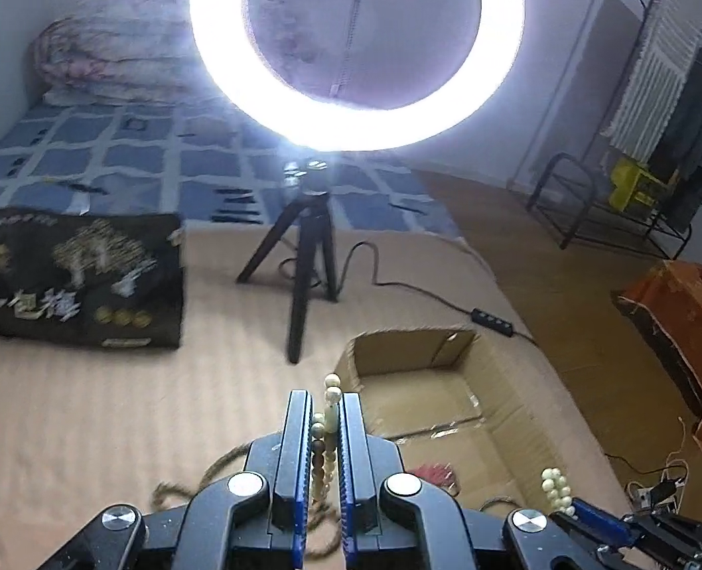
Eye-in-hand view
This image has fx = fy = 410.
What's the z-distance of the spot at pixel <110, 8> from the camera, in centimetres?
68.8 centimetres
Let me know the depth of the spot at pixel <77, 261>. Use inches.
12.0 inches
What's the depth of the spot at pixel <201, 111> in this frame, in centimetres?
93.5 centimetres
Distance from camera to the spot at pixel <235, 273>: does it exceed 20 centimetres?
Yep
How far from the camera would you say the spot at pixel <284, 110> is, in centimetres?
31.1 centimetres
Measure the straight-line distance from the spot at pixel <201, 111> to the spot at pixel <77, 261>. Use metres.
0.773 metres
